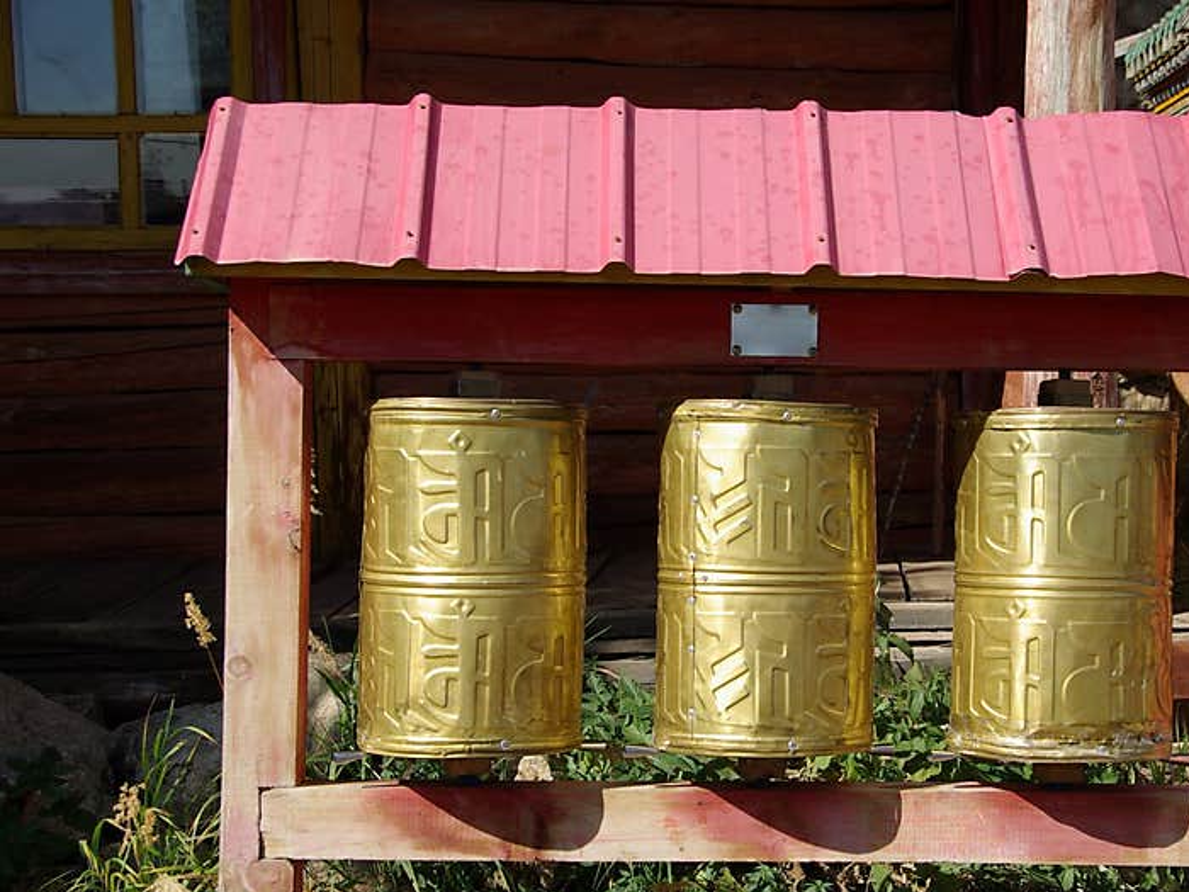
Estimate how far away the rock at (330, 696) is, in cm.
471.9
